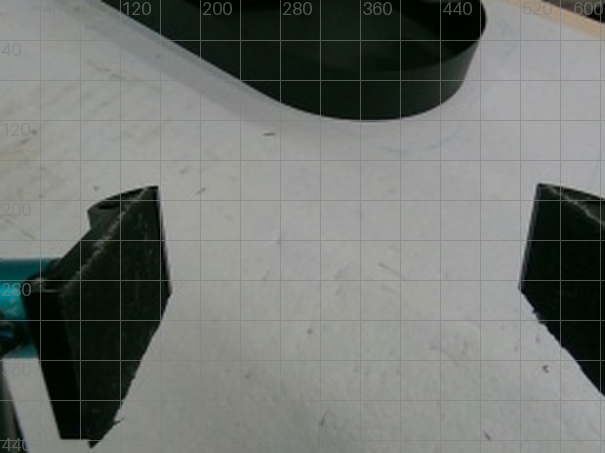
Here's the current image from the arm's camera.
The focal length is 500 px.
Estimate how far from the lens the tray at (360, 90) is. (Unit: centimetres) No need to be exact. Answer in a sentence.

I'd estimate 25 cm.

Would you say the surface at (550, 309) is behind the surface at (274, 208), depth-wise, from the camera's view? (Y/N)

N.

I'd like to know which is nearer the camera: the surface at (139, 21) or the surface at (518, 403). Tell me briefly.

Closer: the surface at (518, 403)

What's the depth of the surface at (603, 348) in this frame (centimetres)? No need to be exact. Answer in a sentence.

The depth is 9 cm.

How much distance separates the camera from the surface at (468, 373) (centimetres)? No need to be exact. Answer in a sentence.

It's about 18 cm away.

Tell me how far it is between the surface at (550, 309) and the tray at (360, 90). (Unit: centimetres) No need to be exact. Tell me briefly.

approx 17 cm

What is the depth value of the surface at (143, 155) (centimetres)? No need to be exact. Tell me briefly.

About 23 cm from the camera.

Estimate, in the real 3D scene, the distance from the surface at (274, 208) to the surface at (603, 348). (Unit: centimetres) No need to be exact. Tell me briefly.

approx 15 cm

